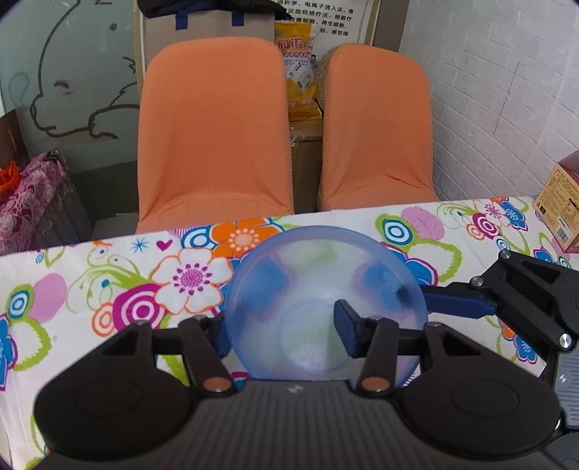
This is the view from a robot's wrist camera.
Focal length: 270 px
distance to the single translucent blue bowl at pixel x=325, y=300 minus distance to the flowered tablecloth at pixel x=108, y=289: -36 mm
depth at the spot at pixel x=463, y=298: 126 mm
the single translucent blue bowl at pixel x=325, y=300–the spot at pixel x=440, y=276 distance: 153 mm
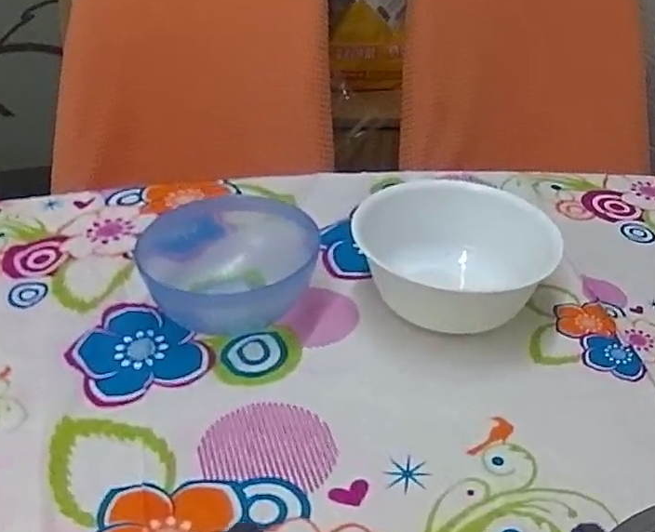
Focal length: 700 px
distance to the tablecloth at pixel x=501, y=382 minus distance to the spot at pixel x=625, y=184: -194 mm
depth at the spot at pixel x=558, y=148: 950 mm
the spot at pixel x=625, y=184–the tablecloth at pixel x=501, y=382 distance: 281 mm
